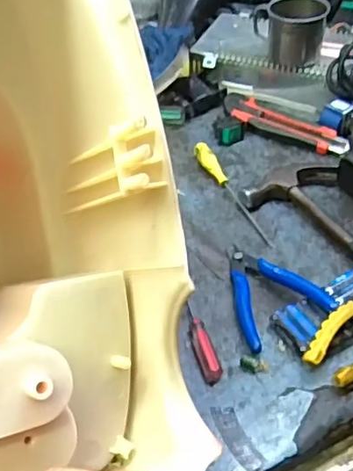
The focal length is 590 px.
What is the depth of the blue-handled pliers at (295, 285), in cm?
52.7
